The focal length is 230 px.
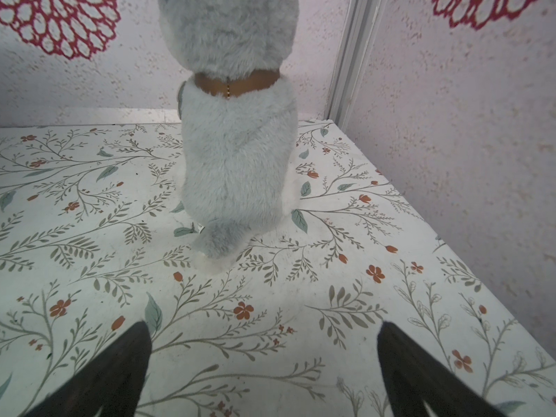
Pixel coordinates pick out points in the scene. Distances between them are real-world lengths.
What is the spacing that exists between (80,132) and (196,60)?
11.71 inches

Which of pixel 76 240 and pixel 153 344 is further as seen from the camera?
pixel 76 240

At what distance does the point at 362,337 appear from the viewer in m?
0.186

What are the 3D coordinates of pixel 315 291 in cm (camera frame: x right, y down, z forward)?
(3.2, 6.7, 20.7)

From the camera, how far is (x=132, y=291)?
185 millimetres

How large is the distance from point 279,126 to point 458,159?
0.233 m

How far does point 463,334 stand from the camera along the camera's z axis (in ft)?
0.648

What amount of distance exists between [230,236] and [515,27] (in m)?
0.323

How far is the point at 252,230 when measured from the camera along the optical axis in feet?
0.714

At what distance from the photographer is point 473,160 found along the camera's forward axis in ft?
0.906

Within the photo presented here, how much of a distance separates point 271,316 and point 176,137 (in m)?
0.298

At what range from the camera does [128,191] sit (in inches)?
10.40

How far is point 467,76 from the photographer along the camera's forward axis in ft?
0.898

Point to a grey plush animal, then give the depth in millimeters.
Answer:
[237, 162], 187 millimeters

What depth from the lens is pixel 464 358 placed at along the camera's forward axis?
0.605ft

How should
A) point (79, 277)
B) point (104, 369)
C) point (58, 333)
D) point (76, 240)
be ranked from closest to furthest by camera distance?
point (104, 369)
point (58, 333)
point (79, 277)
point (76, 240)

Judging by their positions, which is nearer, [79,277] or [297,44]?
[79,277]

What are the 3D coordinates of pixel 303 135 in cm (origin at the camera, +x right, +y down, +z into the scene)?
(4.3, -12.1, 41.0)
